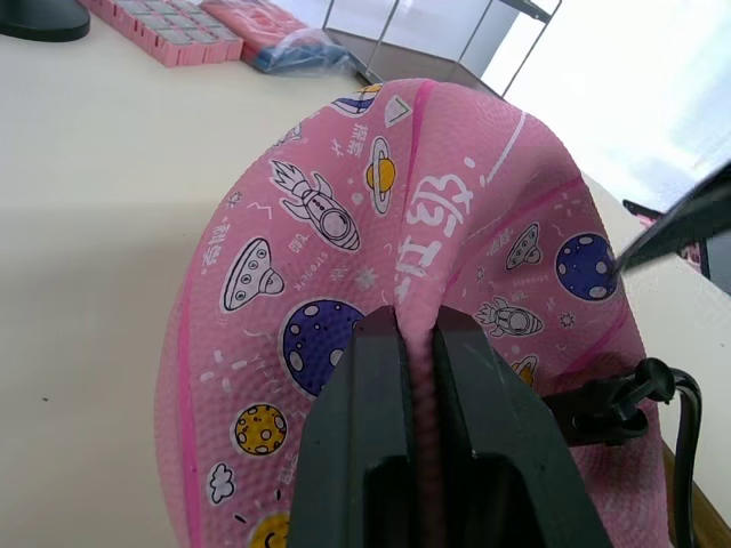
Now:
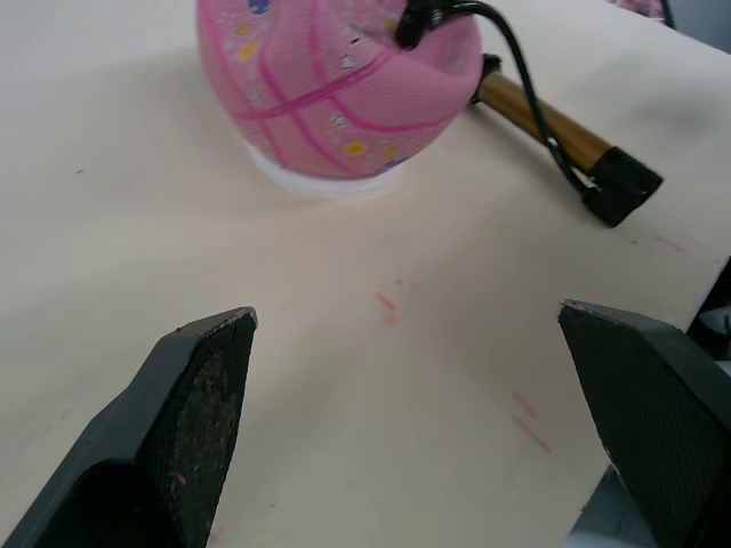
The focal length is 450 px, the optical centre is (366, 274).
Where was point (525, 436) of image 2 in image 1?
out of view
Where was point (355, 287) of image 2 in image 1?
out of view
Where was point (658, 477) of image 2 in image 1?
on the gripper
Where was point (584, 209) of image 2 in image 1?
out of view
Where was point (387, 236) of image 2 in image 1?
out of view
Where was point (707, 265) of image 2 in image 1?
out of view
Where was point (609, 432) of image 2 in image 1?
on the gripper
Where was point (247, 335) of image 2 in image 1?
on the gripper
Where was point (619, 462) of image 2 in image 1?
on the gripper
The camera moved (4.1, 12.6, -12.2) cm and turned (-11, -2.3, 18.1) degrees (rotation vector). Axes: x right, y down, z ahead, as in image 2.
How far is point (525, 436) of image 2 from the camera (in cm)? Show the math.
In image 1: out of view, so can't triangulate
Depth ≈ 21.7 cm
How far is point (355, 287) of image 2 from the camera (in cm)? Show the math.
In image 1: out of view, so can't triangulate
Depth ≈ 26.0 cm
